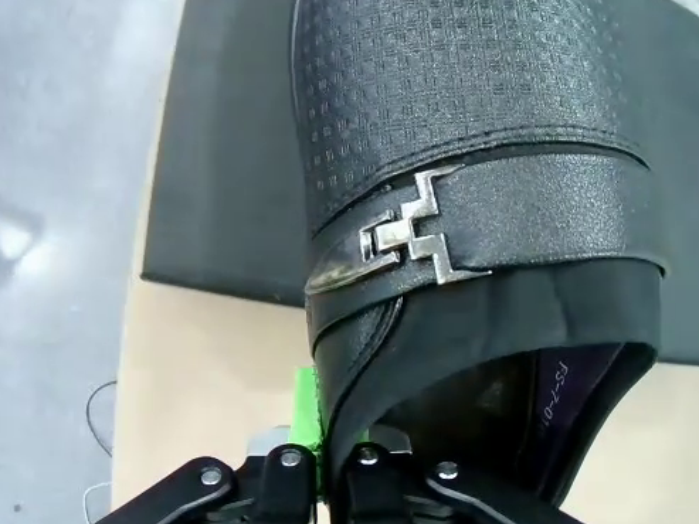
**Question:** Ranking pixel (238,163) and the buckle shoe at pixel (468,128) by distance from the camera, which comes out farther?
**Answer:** pixel (238,163)

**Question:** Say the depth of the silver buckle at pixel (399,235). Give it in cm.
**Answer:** ~9.3 cm

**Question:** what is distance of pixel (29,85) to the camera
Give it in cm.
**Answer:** ~110.2 cm

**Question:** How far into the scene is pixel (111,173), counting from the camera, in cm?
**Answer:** ~113.9 cm

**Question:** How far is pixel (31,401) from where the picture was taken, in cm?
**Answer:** ~109.9 cm

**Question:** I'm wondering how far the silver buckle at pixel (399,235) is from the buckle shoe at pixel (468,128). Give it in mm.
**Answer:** ~25 mm

